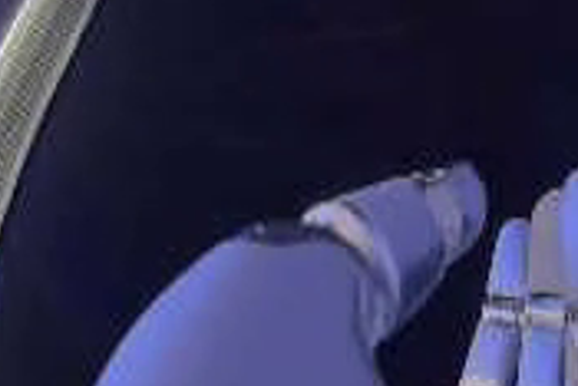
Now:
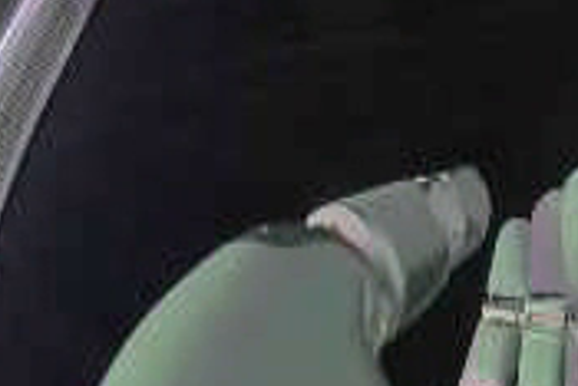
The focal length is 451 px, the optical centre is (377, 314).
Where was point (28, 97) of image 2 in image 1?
[33, 92]
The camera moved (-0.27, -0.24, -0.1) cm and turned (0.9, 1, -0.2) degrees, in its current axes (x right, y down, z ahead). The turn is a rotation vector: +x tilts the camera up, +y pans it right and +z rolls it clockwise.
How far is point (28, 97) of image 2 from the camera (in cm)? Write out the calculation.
Same point in image 1: (33, 92)
Lens distortion: too large to triangulate
Estimated depth ≈ 126.3 cm
